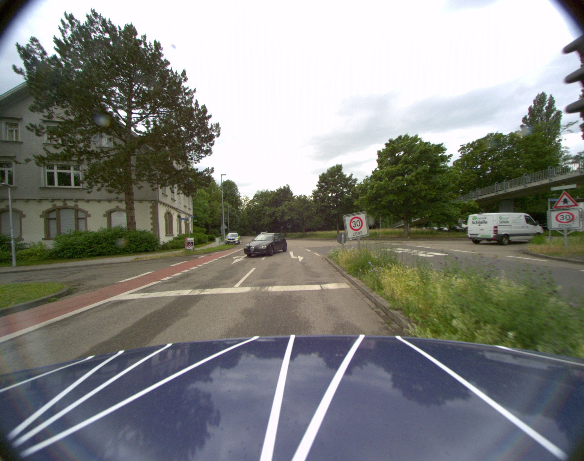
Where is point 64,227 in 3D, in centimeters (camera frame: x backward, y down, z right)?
(-1739, -44, -1939)

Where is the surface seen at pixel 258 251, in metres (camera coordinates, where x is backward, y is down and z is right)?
(-11.93, 1.07, -2.01)

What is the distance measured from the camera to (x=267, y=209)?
57.0 m

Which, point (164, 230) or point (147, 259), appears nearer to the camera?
point (147, 259)

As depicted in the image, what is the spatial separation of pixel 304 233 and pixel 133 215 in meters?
32.3

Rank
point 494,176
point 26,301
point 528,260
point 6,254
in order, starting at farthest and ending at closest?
point 494,176, point 6,254, point 528,260, point 26,301

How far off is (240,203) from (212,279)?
227 ft

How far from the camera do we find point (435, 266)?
28.3ft

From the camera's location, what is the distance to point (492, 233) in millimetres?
14260

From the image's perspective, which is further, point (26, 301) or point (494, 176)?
point (494, 176)

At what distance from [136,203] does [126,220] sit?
3198 mm

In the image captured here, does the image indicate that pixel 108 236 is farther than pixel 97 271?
Yes

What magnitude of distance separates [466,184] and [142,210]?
143ft

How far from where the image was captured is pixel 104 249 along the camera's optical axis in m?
14.2

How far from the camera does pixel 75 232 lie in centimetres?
1468

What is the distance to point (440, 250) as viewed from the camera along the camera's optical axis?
13768mm

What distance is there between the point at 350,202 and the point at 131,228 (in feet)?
86.9

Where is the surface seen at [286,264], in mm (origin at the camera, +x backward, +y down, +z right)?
(-9977, 1561, -343)

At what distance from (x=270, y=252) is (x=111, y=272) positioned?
7931 millimetres

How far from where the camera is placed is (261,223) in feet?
216

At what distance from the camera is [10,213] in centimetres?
1647

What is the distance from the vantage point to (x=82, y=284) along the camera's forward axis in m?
7.87

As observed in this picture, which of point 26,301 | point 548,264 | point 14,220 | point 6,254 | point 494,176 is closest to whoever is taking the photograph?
point 26,301
